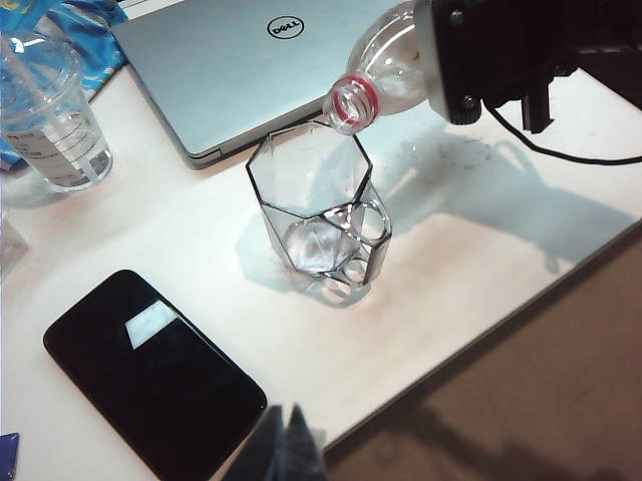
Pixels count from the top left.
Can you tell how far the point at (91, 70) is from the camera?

The point at (91, 70) sits about 48.1 cm away.

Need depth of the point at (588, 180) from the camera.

Its depth is about 41.0 cm.

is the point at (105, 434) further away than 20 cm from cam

yep

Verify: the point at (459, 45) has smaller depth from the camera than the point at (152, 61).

yep

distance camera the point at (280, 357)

That's 33.4 cm.

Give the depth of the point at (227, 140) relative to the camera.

The depth is 41.7 cm.

